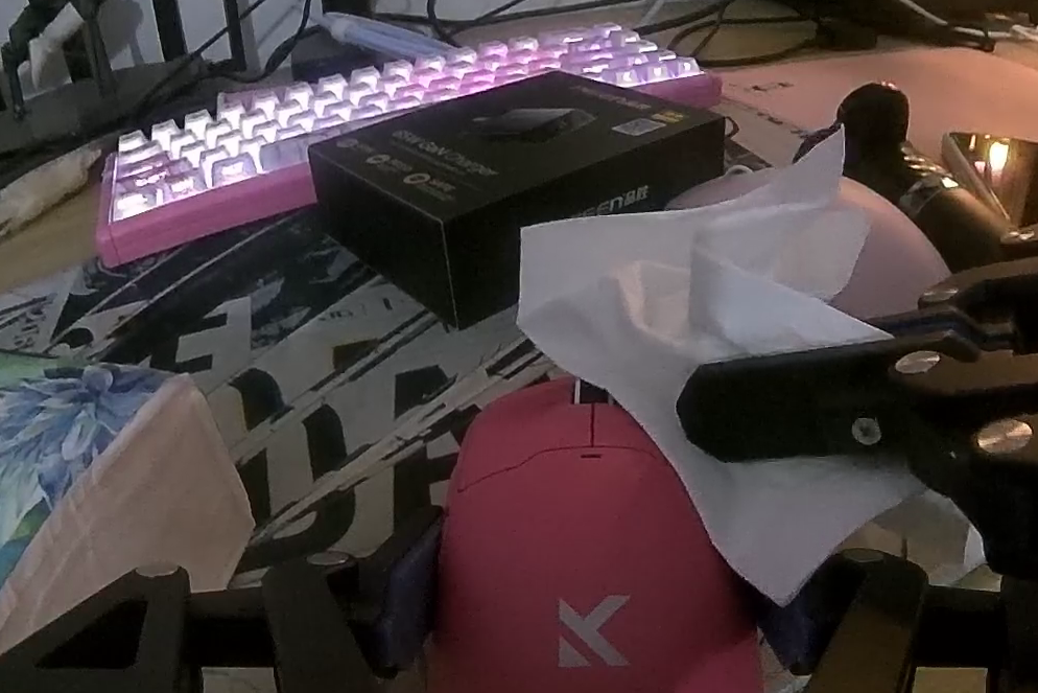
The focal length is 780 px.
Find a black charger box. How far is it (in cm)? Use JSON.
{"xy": [431, 194], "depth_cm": 23.7}
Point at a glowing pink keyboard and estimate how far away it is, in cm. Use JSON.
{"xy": [229, 166], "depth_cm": 30.8}
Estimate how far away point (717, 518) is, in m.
0.124
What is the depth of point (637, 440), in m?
0.135
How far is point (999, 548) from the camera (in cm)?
8.3
